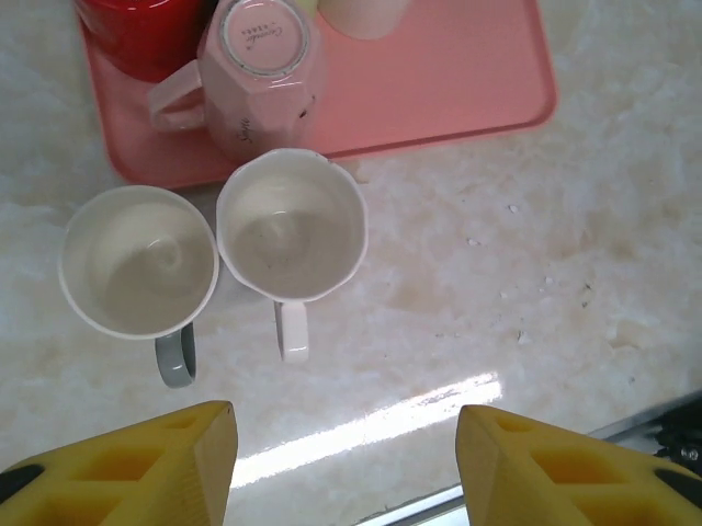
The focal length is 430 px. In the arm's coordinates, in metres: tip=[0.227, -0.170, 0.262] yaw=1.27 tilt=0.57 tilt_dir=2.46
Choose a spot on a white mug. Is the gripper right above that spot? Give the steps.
White mug: pixel (291, 207)
Going straight down, the gripper lands at: (282, 347)
Error right in the picture ≈ 0.013 m
Error up in the picture ≈ 0.096 m
Picture right, in the arm's axes = (cos(yaw), sin(yaw)) = (cos(1.27), sin(1.27)) = (0.296, 0.955)
Picture up, in the arm's axes = (-sin(yaw), cos(yaw)) = (-0.955, 0.296)
Move = error right × picture right + error up × picture up = 0.013 × (0.296, 0.955) + 0.096 × (-0.955, 0.296) = (-0.088, 0.041) m
New position = tip + move = (0.227, -0.170) + (-0.088, 0.041) = (0.139, -0.129) m
Length of the move = √((-0.088)² + 0.041²) = 0.097 m
Lined up (within 0.02 m)? 0.097 ≥ 0.02, so no
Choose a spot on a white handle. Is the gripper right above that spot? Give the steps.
White handle: pixel (291, 315)
Going straight down, the gripper lands at: (282, 347)
Error right in the picture ≈ 0.005 m
Error up in the picture ≈ 0.018 m
Picture right, in the arm's axes = (cos(yaw), sin(yaw)) = (cos(1.27), sin(1.27)) = (0.296, 0.955)
Picture up, in the arm's axes = (-sin(yaw), cos(yaw)) = (-0.955, 0.296)
Move = error right × picture right + error up × picture up = 0.005 × (0.296, 0.955) + 0.018 × (-0.955, 0.296) = (-0.016, 0.010) m
New position = tip + move = (0.227, -0.170) + (-0.016, 0.010) = (0.211, -0.160) m
Length of the move = √((-0.016)² + 0.010²) = 0.019 m
Lined up (within 0.02 m)? 0.019 < 0.02, so yes
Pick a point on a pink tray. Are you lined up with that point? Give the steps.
Pink tray: pixel (464, 71)
Going straight down, the gripper lands at: (282, 347)
Error right in the picture ≈ 0.164 m
Error up in the picture ≈ 0.228 m
Picture right, in the arm's axes = (cos(yaw), sin(yaw)) = (cos(1.27), sin(1.27)) = (0.296, 0.955)
Picture up, in the arm's axes = (-sin(yaw), cos(yaw)) = (-0.955, 0.296)
Move = error right × picture right + error up × picture up = 0.164 × (0.296, 0.955) + 0.228 × (-0.955, 0.296) = (-0.169, 0.224) m
New position = tip + move = (0.227, -0.170) + (-0.169, 0.224) = (0.058, 0.054) m
Length of the move = √((-0.169)² + 0.224²) = 0.281 m
Lined up (within 0.02 m)? 0.281 ≥ 0.02, so no
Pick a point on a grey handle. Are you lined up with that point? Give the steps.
Grey handle: pixel (177, 361)
Going straight down, the gripper lands at: (282, 347)
Error right in the picture ≈ -0.057 m
Error up in the picture ≈ -0.008 m
Picture right, in the arm's axes = (cos(yaw), sin(yaw)) = (cos(1.27), sin(1.27)) = (0.296, 0.955)
Picture up, in the arm's axes = (-sin(yaw), cos(yaw)) = (-0.955, 0.296)
Move = error right × picture right + error up × picture up = -0.057 × (0.296, 0.955) + (-0.008) × (-0.955, 0.296) = (-0.009, -0.057) m
New position = tip + move = (0.227, -0.170) + (-0.009, -0.057) = (0.218, -0.227) m
Length of the move = √((-0.009)² + (-0.057)²) = 0.058 m
Lined up (within 0.02 m)? 0.058 ≥ 0.02, so no
